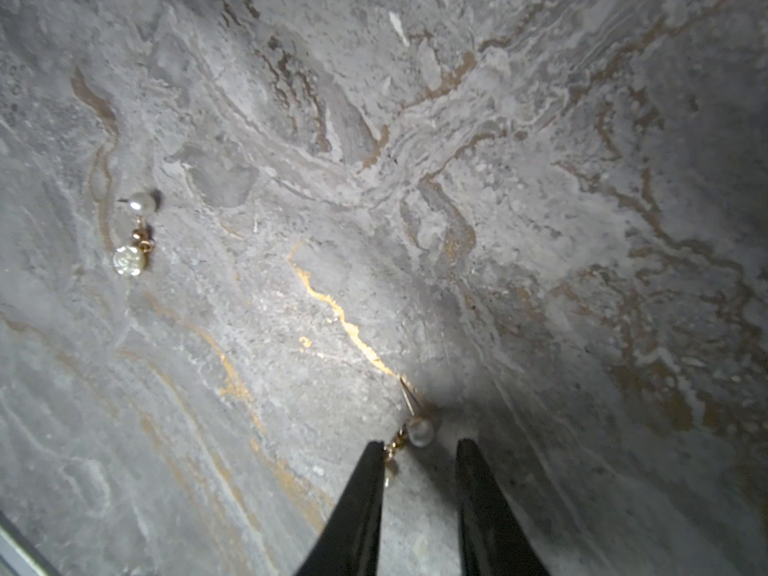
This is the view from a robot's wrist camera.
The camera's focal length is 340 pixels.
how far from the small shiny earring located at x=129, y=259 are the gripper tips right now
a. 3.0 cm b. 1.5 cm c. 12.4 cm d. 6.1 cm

c

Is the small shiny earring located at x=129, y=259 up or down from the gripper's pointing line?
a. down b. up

b

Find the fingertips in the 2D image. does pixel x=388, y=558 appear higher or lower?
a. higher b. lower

b

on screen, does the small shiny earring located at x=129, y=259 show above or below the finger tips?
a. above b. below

a

